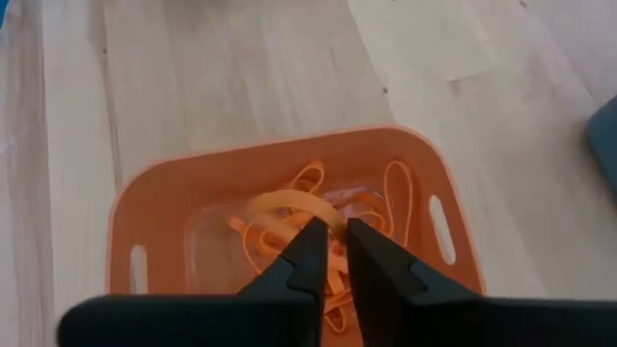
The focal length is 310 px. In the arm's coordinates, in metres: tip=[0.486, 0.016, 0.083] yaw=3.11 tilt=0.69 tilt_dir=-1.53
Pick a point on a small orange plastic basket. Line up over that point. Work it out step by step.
Small orange plastic basket: pixel (176, 200)
Spot straight below the gripper: (335, 252)
Error right in the picture ~ -0.086 m
Error up in the picture ~ 0.024 m
Picture right, in the arm's axes = (cos(yaw), sin(yaw)) = (cos(3.11), sin(3.11)) = (-1.000, 0.032)
Picture up, in the arm's axes = (-sin(yaw), cos(yaw)) = (-0.032, -1.000)
Move = error right * picture right + error up * picture up = -0.086 * (-1.000, 0.032) + 0.024 * (-0.032, -1.000) = (0.085, -0.027) m
Target = tip + move = (0.486, 0.016) + (0.085, -0.027) = (0.571, -0.011) m
Length of the move = sqrt(0.085**2 + (-0.027)**2) = 0.089 m
Lined up before moving (within 0.02 m)? 0.089 >= 0.02, so no
